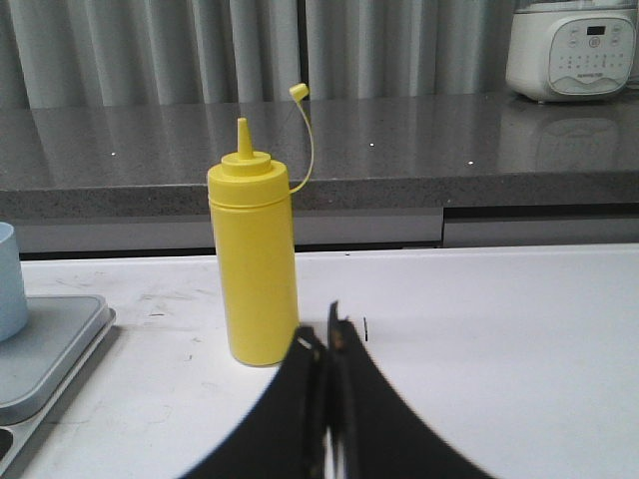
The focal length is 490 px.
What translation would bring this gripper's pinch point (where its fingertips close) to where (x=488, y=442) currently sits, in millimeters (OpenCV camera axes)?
(112, 112, 215)

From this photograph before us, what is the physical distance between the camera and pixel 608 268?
1.771ft

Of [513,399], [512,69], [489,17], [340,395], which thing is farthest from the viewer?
[489,17]

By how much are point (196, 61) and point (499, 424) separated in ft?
3.462

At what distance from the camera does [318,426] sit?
0.263ft

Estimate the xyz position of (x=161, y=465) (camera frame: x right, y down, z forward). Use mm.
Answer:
(-102, 157, 327)

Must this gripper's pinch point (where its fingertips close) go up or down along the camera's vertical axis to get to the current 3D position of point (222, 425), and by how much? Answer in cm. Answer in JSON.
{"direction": "down", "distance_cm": 11.1}

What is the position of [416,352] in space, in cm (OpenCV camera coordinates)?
(8.6, 10.7, 42.2)

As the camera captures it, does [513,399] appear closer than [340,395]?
No

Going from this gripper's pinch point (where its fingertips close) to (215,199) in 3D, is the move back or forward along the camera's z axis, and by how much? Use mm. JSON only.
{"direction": "forward", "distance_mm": 245}

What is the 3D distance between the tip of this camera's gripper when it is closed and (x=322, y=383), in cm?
2.7

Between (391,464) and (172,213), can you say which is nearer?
(391,464)

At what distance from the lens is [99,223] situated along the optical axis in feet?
1.987

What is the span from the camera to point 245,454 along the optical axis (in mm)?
66

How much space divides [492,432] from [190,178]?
1.407 feet

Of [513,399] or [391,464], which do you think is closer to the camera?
[391,464]

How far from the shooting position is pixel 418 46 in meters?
1.081

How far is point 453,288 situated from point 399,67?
2.445 ft

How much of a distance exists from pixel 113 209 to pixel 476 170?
1.422ft

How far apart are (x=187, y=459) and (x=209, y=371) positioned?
8.9 centimetres

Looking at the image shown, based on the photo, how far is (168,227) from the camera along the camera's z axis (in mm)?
606

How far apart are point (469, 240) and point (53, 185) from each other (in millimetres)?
511

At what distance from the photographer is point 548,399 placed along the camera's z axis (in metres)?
0.365

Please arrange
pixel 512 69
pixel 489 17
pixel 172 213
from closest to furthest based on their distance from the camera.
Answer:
pixel 172 213, pixel 512 69, pixel 489 17

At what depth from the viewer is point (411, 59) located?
1100mm

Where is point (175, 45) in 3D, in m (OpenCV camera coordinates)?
(-0.322, -0.416, 1.127)

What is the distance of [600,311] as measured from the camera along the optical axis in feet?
1.530
